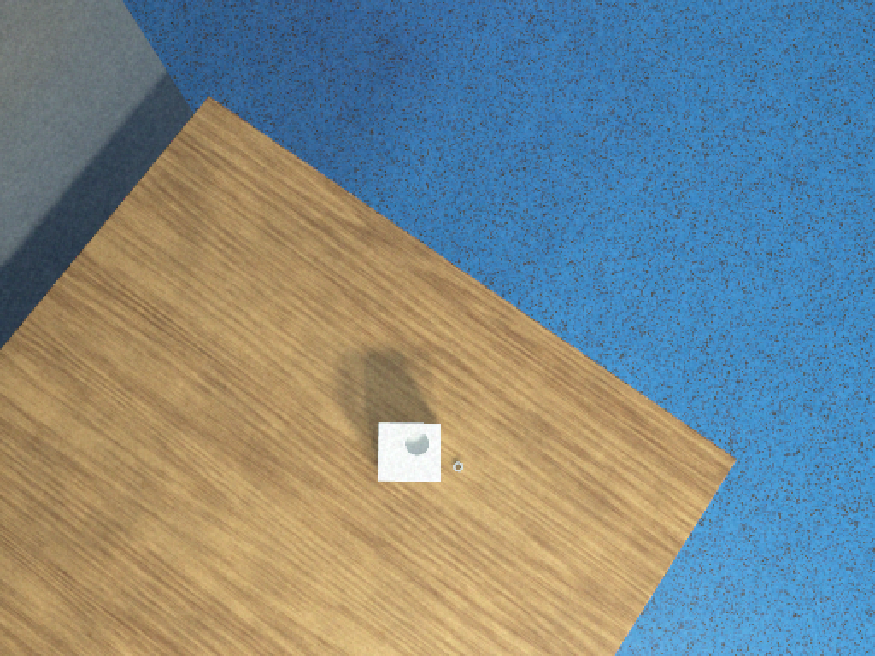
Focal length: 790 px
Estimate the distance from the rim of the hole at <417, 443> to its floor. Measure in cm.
1 centimetre
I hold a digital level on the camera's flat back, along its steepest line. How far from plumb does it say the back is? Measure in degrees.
80°
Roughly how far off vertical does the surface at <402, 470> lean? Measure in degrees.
90°
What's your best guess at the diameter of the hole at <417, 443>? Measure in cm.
2 centimetres
